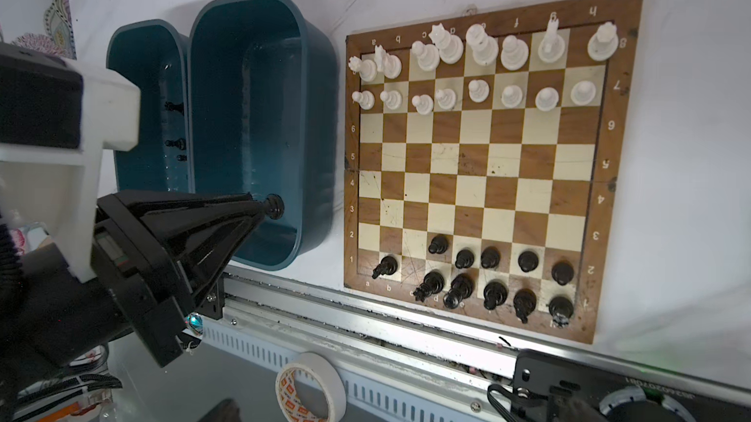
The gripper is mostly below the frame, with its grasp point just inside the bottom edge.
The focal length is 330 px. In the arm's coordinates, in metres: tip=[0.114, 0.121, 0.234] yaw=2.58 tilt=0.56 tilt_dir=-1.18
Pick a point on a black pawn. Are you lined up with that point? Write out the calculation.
Black pawn: at (274, 204)
Where the gripper would land: (506, 258)
Error right in the picture ≈ -0.166 m
Error up in the picture ≈ 0.043 m
Picture right, in the arm's axes = (cos(yaw), sin(yaw)) = (cos(2.58), sin(2.58)) = (-0.846, 0.533)
Picture up, in the arm's axes = (-sin(yaw), cos(yaw)) = (-0.533, -0.846)
Move = error right * picture right + error up * picture up = -0.166 * (-0.846, 0.533) + 0.043 * (-0.533, -0.846) = (0.118, -0.125) m
New position = tip + move = (0.114, 0.121) + (0.118, -0.125) = (0.232, -0.004) m
Distance to move = sqrt(0.118^2 + (-0.125)^2) = 0.172 m
Lined up (within 0.02 m)? 0.172 >= 0.02, so no
